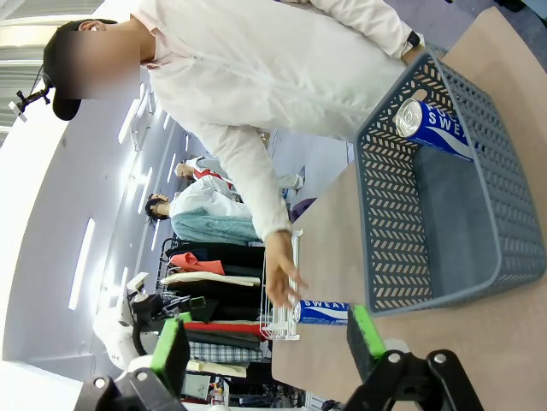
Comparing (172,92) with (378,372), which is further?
(172,92)

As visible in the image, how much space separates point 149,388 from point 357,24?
2.092 ft

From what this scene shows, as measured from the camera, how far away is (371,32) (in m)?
0.516

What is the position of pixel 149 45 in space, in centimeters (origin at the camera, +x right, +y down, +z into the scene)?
(-24.9, -35.1, 54.9)

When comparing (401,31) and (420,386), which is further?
(401,31)

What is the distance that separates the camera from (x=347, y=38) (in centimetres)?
54.1

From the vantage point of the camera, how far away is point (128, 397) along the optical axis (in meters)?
0.081

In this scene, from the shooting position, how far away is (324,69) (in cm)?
58.1

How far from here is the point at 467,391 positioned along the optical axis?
69 millimetres

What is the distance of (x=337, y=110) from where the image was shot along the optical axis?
2.119 feet

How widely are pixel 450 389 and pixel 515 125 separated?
446mm

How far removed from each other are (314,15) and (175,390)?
0.631 metres

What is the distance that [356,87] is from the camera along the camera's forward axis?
602 mm

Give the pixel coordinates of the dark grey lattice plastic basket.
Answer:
(431,294)

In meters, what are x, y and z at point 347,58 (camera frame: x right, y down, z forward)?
(0.159, -0.316, 0.565)

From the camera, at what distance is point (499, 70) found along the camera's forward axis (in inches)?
14.61

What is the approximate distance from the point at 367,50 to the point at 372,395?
635mm
